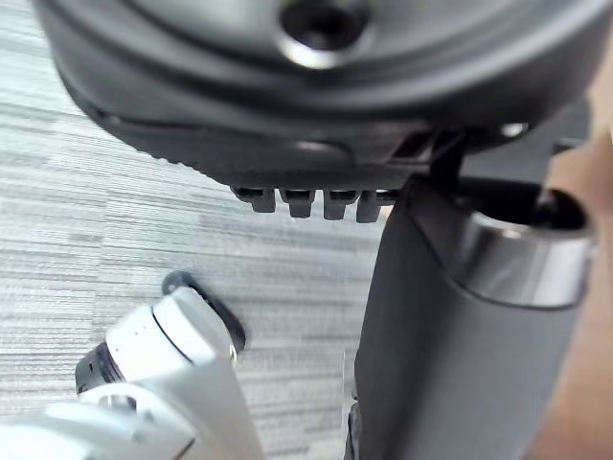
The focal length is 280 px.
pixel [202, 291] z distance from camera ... 553 mm
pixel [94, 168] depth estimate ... 510 mm
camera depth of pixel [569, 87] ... 37 mm
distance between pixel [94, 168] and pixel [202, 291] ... 292 mm
